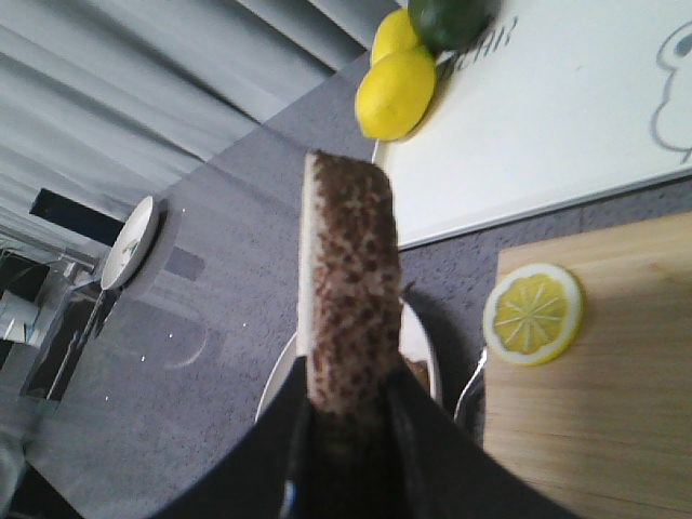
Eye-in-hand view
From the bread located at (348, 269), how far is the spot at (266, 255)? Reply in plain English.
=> The bread located at (348, 269) and the spot at (266, 255) sit about 21 inches from each other.
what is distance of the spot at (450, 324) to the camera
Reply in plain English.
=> From where the picture was taken, the spot at (450, 324) is about 14 inches away.
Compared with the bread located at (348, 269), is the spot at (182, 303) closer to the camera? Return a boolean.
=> False
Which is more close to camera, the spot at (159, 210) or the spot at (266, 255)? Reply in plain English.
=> Of the spot at (159, 210) and the spot at (266, 255), the shallower in depth is the spot at (266, 255).
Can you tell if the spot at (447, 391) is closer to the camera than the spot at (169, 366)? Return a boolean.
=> True
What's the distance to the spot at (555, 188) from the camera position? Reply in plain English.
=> From the viewpoint of this photo, the spot at (555, 188) is 13 inches away.
